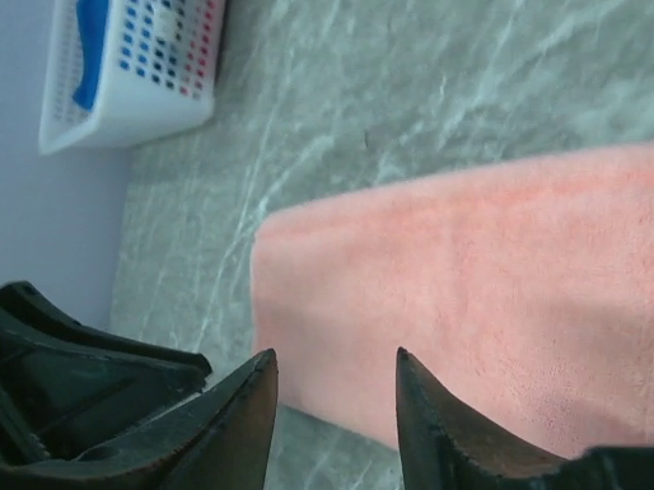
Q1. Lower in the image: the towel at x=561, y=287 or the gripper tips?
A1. The gripper tips.

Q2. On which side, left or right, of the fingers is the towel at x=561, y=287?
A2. Right.

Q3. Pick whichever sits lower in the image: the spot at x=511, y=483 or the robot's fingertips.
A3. The spot at x=511, y=483.

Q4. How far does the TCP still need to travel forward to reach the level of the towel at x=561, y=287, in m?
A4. 0.035 m.

